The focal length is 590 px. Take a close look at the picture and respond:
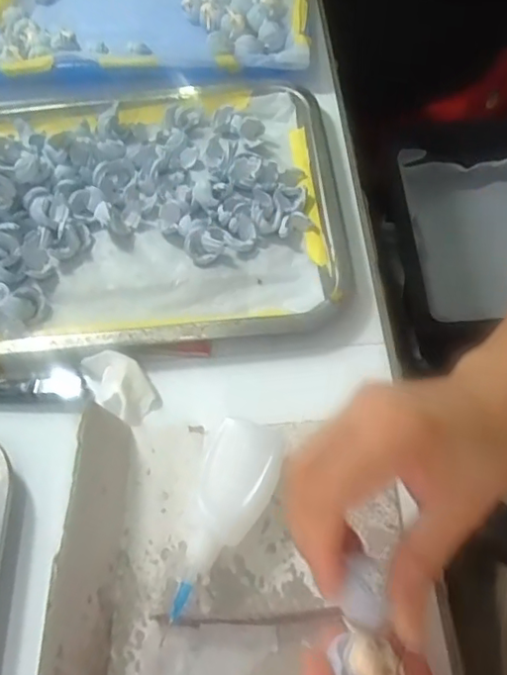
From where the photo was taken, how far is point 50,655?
0.266m

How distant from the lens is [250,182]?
1.498ft

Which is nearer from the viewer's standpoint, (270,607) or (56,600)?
(56,600)

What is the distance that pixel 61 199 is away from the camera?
45.0 centimetres

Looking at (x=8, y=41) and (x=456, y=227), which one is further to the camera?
(x=456, y=227)

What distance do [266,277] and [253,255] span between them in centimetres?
2.1

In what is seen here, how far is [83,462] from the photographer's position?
31.7 centimetres

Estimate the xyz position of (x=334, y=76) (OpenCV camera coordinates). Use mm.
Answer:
(75, -243, 543)

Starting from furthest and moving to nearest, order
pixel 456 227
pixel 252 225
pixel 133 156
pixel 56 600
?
pixel 456 227, pixel 133 156, pixel 252 225, pixel 56 600

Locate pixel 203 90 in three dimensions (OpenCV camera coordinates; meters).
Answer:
(-0.045, -0.221, 0.523)

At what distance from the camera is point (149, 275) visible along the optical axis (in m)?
0.430

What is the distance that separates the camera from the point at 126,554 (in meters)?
0.329

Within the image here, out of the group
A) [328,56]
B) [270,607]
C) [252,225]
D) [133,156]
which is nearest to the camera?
[270,607]

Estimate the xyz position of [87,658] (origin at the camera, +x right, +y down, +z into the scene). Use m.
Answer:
(-0.079, 0.152, 0.288)

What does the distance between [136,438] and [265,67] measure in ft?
1.152

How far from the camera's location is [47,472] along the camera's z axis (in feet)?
1.215

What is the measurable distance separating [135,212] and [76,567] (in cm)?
26.3

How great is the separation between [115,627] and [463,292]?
0.588 meters

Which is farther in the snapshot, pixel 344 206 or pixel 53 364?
pixel 344 206

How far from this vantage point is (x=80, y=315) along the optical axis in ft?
1.370

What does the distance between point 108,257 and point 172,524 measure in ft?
0.668

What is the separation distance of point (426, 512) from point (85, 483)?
0.569ft

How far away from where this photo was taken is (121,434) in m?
0.353
